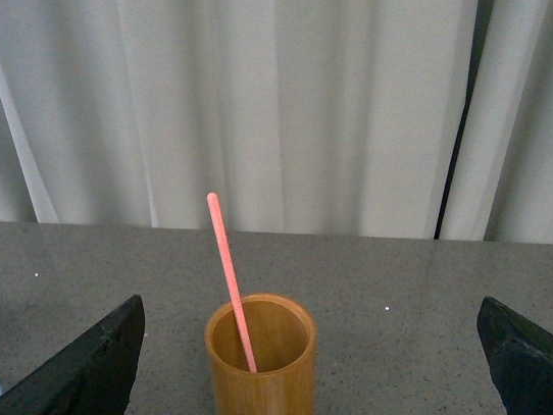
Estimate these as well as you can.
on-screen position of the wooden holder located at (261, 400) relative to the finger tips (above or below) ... below
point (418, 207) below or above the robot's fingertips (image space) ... above
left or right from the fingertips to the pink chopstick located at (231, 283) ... left
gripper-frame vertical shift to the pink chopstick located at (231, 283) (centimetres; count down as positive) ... 12.8
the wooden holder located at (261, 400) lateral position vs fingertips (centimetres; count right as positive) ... -1.4
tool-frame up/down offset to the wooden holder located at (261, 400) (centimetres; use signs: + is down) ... 16.9
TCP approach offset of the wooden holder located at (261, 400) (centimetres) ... 9.4
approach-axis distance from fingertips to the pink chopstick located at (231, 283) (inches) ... 6.4
